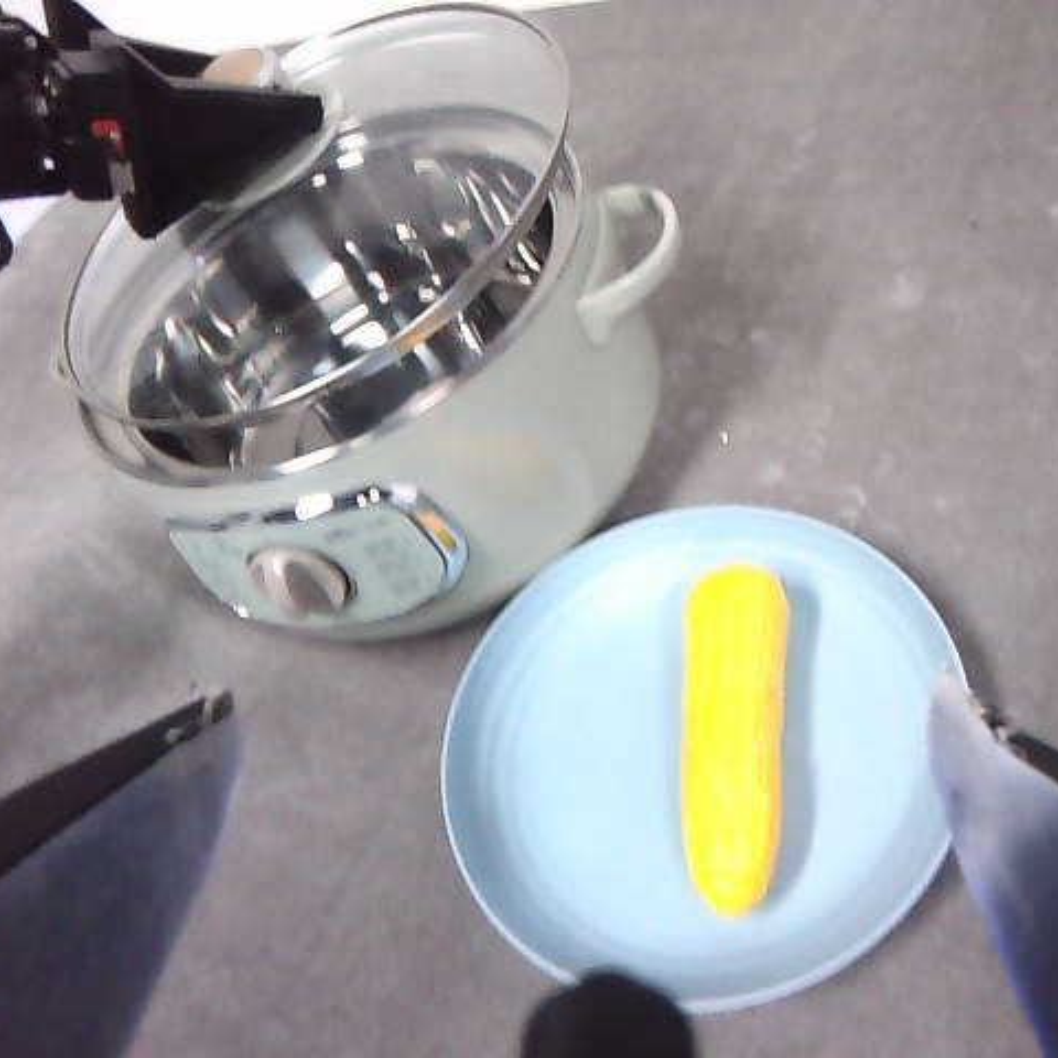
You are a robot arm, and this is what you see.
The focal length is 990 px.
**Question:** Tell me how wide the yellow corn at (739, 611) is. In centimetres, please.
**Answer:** about 3.3 centimetres

